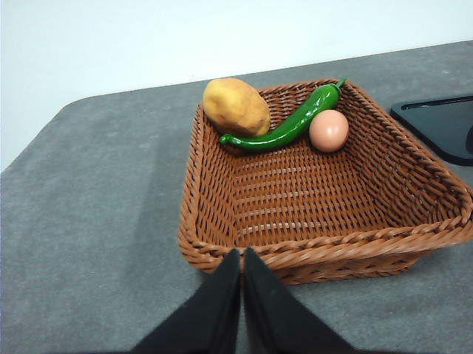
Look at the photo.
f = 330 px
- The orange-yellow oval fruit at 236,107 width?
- I'd estimate 8 centimeters.
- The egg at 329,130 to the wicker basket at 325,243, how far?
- I'd say 19 centimeters.
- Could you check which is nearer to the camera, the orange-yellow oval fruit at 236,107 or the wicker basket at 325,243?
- The wicker basket is closest.
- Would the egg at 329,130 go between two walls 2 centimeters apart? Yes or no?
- no
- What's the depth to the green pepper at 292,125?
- Close to 39 centimeters.
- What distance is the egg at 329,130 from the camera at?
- That's 36 centimeters.
